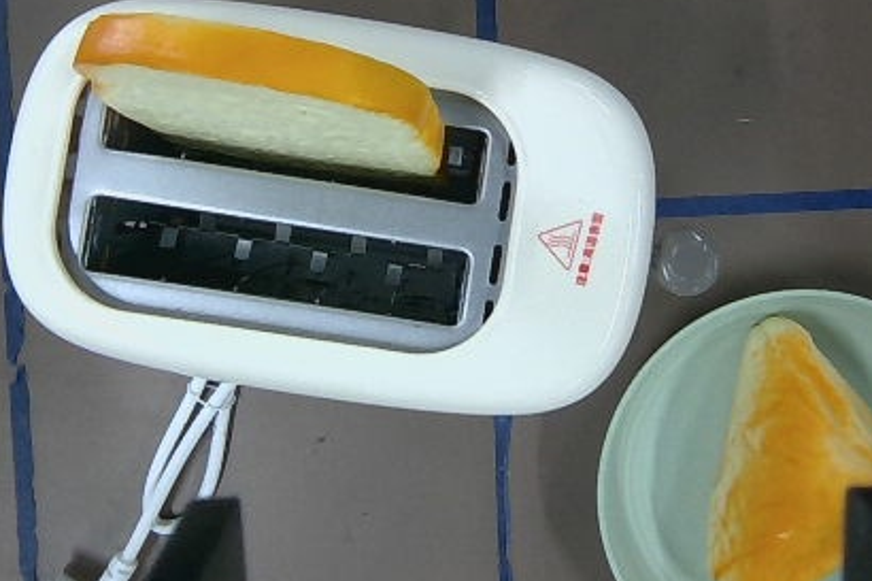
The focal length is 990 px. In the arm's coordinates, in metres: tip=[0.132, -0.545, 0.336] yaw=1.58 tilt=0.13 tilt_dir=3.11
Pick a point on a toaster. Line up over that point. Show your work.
Toaster: pixel (475, 288)
Going straight down, the gripper lands at: (499, 339)
Offset right in the image ≈ -0.008 m
Offset up in the image ≈ 0.017 m
Image right, in the arm's axes = (cos(yaw), sin(yaw)) = (cos(1.58), sin(1.58)) = (-0.009, 1.000)
Image up, in the arm's axes = (-sin(yaw), cos(yaw)) = (-1.000, -0.009)
Move = offset right · image right + offset up · image up = -0.008 · (-0.009, 1.000) + 0.017 · (-1.000, -0.009) = (-0.017, -0.008) m
New position = tip + move = (0.132, -0.545) + (-0.017, -0.008) = (0.115, -0.553) m
Length of the move = √((-0.017)² + (-0.008)²) = 0.019 m
Lined up to begin with (within 0.02 m)? 0.019 < 0.02, so yes
